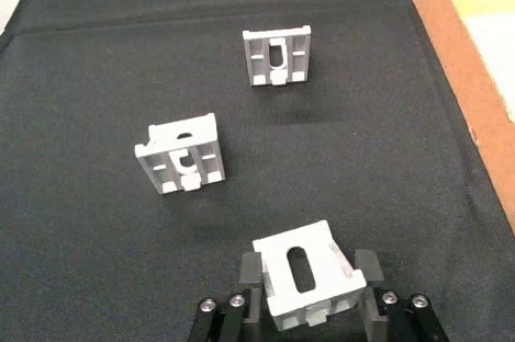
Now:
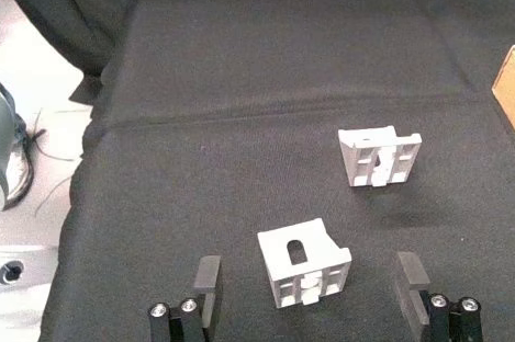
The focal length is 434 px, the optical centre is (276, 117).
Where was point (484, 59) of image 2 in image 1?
out of view
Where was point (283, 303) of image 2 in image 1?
[165, 188]
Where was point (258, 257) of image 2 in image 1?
hidden
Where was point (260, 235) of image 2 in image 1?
[151, 128]
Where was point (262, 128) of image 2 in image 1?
[171, 33]
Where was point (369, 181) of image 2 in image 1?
[268, 80]
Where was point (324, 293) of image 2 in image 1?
[206, 180]
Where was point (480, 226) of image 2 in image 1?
[374, 121]
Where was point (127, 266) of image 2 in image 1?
[21, 161]
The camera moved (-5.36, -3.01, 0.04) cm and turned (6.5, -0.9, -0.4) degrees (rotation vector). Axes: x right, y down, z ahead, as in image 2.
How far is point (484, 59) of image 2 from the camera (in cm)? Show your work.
In image 1: out of view, so can't triangulate
Depth by eye ~ 32.3 cm
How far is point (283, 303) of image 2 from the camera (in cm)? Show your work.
In image 1: (165, 188)
Lens distortion: small
Without the rotation = (165, 188) rotated by (-6.5, 0.9, 0.4) degrees = (169, 239)
Parallax in x = 169 - 283 = -114 px
Pixels from centre = 169 - 276 = -107 px
Depth = (focal length * move right - pixels from centre * move ahead) / parallax = (434 * (-5.36) - (-107) * 0.04) / (-114) = (-2326.24 - (-4.28)) / (-114) = -2321.96 / (-114) = 20.4 cm
